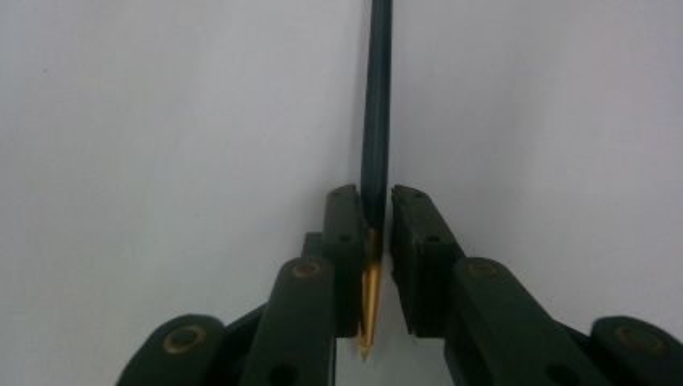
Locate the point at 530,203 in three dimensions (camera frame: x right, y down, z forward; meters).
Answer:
(0.063, 0.003, 0.115)

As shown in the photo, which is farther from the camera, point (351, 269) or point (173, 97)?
point (173, 97)

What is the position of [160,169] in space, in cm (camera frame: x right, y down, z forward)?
(-5.5, -0.7, 10.5)

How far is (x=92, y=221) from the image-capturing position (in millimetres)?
103

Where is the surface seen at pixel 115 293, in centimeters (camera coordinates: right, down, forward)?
(-6.7, 3.0, 10.3)

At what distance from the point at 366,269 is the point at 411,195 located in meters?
0.022

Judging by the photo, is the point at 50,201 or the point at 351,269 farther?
the point at 50,201

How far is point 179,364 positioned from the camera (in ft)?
0.165

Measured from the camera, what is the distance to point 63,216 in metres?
0.102

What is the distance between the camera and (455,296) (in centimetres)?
6.6

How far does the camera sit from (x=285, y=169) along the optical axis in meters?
0.109

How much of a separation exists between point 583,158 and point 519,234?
0.035 meters

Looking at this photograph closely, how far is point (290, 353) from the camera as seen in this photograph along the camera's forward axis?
4.9cm

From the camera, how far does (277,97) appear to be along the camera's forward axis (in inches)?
4.30

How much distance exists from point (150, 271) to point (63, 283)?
2.5 centimetres

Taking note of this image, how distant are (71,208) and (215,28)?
2.73 inches

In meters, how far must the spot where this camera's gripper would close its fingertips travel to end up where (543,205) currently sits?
0.058

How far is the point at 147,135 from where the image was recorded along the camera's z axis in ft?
0.345

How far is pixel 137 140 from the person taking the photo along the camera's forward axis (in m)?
0.105

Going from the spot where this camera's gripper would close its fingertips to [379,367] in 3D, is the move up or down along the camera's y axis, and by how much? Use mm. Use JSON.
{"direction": "down", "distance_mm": 47}

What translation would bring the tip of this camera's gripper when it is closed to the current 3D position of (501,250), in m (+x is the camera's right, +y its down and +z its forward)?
(0.043, 0.011, 0.000)

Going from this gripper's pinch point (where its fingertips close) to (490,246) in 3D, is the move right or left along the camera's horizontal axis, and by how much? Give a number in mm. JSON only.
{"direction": "right", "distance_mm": 39}

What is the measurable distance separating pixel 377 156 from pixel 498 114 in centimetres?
4.4

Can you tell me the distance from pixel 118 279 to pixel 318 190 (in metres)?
0.065

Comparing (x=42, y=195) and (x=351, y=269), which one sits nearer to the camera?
(x=351, y=269)
